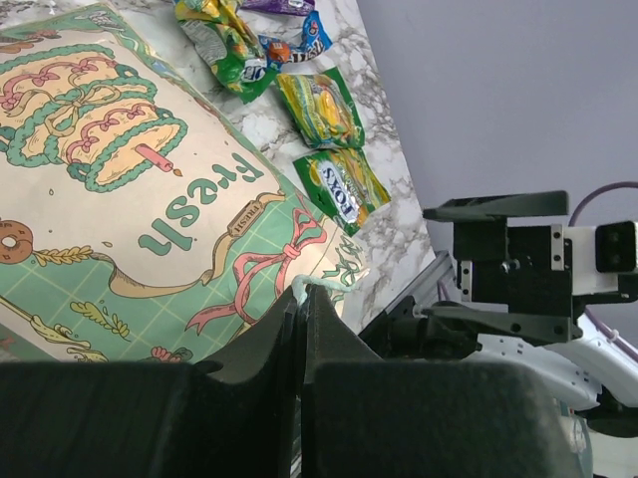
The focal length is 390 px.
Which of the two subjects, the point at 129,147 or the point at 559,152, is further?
the point at 559,152

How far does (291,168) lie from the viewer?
1.807 feet

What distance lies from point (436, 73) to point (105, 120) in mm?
710

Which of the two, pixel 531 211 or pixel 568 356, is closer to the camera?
pixel 531 211

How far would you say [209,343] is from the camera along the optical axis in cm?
18.6

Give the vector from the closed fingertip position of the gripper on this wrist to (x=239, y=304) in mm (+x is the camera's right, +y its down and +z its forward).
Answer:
(-34, 11, 44)

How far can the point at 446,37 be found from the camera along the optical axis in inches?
28.78

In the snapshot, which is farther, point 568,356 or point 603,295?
point 568,356

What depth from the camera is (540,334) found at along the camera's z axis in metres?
0.311

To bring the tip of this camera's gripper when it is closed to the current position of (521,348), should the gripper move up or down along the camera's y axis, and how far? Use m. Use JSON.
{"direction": "down", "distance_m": 0.130}

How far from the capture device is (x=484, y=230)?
14.08 inches

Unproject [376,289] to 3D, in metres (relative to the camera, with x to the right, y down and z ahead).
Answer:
(0.090, 0.076, 0.661)

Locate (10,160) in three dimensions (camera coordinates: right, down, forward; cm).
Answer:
(-13.7, -3.7, 16.9)

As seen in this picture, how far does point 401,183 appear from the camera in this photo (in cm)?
78.8

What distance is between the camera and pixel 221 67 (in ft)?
1.419

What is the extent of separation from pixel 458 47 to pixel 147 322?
0.757 m

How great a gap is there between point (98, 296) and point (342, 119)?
1.544 ft

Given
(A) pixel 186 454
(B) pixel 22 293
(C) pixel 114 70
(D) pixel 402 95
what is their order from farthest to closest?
(D) pixel 402 95 → (C) pixel 114 70 → (B) pixel 22 293 → (A) pixel 186 454

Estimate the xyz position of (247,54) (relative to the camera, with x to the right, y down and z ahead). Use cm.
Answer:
(-8.4, -21.4, 43.6)

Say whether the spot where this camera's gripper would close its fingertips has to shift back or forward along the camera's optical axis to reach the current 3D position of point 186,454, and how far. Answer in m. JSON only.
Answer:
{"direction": "back", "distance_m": 0.117}

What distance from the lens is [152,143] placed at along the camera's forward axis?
7.86 inches

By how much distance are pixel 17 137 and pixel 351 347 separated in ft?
0.602

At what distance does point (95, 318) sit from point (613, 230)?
1.186 ft

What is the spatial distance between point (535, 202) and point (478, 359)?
30.6 centimetres

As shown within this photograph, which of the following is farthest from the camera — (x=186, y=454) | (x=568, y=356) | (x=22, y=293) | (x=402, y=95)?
(x=402, y=95)

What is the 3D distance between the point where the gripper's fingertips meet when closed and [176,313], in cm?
7.1

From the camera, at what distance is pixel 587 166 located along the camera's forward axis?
67.3 centimetres
